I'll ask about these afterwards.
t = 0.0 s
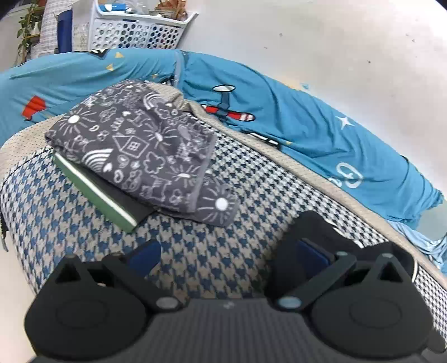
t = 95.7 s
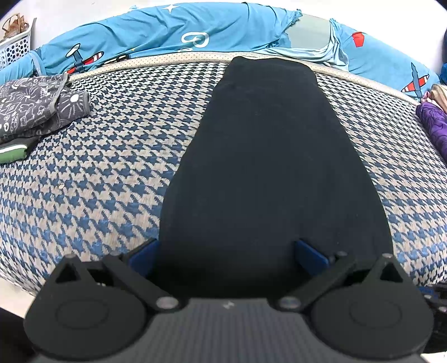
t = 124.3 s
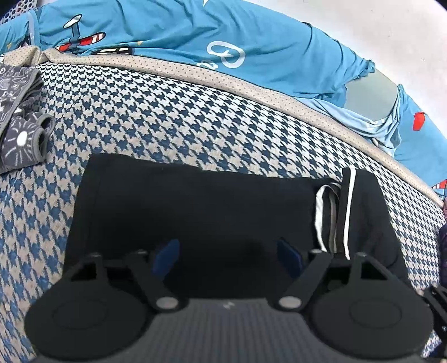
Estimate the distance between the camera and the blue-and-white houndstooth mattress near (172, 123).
The camera is 25.8 cm from the blue-and-white houndstooth mattress near (172, 123).
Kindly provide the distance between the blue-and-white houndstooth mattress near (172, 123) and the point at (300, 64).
25.9 cm or so.
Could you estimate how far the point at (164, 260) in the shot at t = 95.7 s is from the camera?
Somewhere near 12.6 cm.
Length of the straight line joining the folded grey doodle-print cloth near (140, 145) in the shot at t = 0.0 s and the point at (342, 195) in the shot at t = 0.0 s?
It comes to 42.8 cm.
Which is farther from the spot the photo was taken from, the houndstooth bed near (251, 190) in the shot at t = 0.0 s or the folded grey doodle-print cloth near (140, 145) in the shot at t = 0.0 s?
The houndstooth bed is the more distant one.
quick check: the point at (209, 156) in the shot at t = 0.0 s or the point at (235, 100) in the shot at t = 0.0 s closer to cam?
The nearer one is the point at (209, 156) in the shot at t = 0.0 s.
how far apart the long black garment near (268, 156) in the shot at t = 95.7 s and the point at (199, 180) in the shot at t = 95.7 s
6.7 cm
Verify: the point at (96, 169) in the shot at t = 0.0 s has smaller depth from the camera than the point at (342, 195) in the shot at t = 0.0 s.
yes
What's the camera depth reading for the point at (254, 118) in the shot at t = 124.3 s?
About 30.7 cm from the camera.
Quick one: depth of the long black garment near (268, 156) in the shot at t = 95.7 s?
The long black garment near (268, 156) in the shot at t = 95.7 s sits about 18.6 cm away.
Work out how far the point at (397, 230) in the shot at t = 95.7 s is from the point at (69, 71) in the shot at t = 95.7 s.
That's roughly 83.2 cm.
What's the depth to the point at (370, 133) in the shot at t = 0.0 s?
Roughly 41.1 cm from the viewpoint.
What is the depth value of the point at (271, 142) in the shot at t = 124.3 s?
28.4 cm.
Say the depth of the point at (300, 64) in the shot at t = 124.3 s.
I'd say 31.6 cm.
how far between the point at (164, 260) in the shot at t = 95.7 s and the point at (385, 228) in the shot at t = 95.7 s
Straight line: 18.7 cm.
